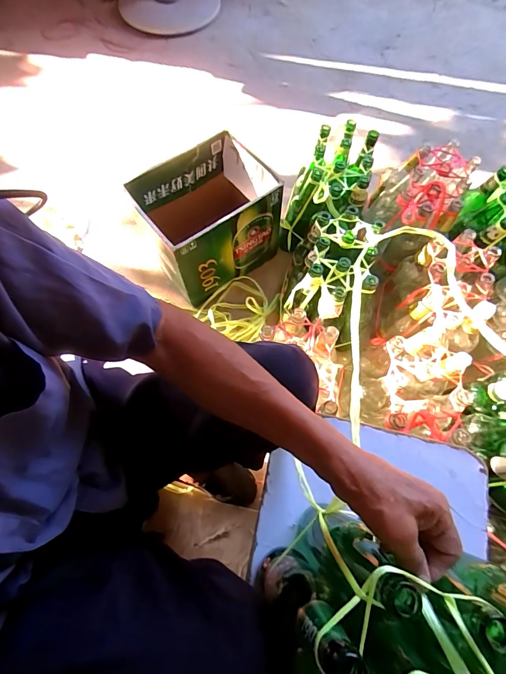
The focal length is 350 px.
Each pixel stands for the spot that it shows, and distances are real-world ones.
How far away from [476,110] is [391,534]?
4.564 feet

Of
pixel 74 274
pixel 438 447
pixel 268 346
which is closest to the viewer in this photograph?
pixel 74 274

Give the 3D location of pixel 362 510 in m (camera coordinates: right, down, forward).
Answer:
(0.096, 0.152, 0.309)

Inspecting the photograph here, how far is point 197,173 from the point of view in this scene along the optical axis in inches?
32.88

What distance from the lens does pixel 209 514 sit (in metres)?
0.764

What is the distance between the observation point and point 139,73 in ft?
3.950

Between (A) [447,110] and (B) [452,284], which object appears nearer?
(B) [452,284]

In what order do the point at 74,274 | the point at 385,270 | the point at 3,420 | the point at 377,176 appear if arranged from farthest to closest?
the point at 377,176 > the point at 385,270 > the point at 74,274 > the point at 3,420

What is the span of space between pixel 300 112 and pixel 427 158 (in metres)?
0.503

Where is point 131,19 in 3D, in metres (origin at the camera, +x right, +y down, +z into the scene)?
(-0.438, -1.146, 1.273)

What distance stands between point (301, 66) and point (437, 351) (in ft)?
3.830

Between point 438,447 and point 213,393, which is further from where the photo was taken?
point 438,447

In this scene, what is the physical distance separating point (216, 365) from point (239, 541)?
560mm

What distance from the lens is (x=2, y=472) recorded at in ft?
0.891

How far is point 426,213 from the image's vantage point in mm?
744

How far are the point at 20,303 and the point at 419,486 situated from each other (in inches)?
14.14

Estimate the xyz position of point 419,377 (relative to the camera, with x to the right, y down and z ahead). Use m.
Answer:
(0.294, 0.072, 0.624)

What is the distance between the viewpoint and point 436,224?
781 millimetres

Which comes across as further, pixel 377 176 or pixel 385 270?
pixel 377 176

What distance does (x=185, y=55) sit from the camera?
4.182 ft

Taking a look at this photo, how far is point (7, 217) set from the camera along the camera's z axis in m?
0.244

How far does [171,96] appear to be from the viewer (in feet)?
4.056

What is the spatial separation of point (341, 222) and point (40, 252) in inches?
24.99
